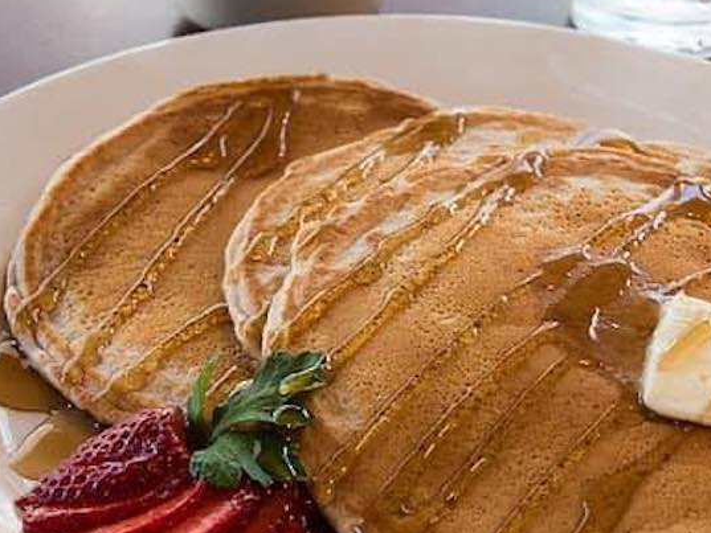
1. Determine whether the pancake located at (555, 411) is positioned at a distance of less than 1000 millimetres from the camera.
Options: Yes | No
Yes
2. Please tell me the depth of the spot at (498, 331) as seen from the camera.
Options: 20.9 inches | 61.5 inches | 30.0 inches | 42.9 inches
20.9 inches
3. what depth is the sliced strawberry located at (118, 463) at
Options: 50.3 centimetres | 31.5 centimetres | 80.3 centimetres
50.3 centimetres
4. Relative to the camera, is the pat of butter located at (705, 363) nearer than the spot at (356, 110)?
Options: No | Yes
Yes
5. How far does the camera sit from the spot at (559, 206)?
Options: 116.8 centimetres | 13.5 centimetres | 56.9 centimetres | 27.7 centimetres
56.9 centimetres
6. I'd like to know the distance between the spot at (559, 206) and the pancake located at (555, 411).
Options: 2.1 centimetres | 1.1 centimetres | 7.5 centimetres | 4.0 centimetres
7.5 centimetres
